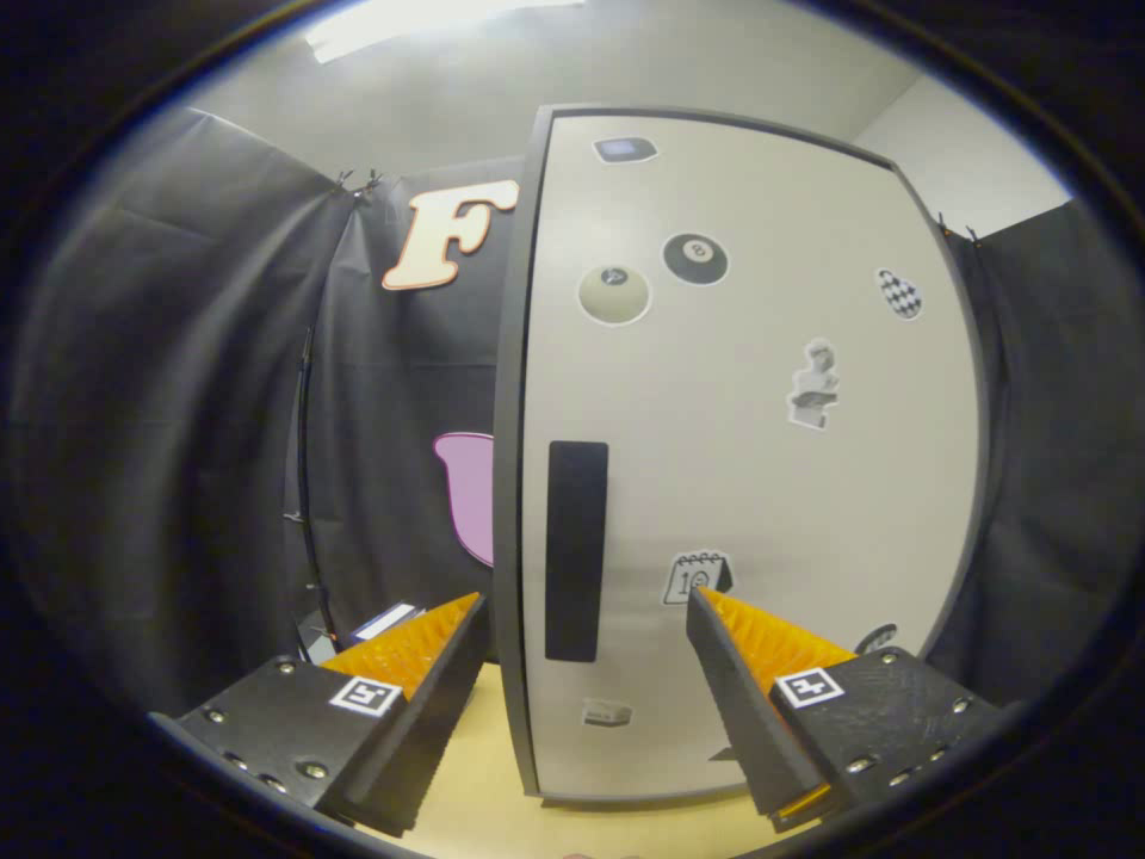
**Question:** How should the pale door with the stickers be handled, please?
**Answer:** Gently, by its black handle.

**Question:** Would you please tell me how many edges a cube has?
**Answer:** Twelve edges.

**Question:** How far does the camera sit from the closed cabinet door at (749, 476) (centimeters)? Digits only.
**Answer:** 20.9

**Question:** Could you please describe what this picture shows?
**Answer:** A two-fingered gripper with orange ribbed parts is in front of a pale, sticker-covered door or panel with a dark frame, with black curtains hanging around it.

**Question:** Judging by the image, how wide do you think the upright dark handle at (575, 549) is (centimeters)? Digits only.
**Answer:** 3.3

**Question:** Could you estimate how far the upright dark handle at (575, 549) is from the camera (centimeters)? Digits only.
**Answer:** 21.4

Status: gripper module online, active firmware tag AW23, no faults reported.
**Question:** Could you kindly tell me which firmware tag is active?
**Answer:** AW23

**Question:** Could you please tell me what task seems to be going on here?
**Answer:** The gripper seems to be approaching the pale door, perhaps to open it.

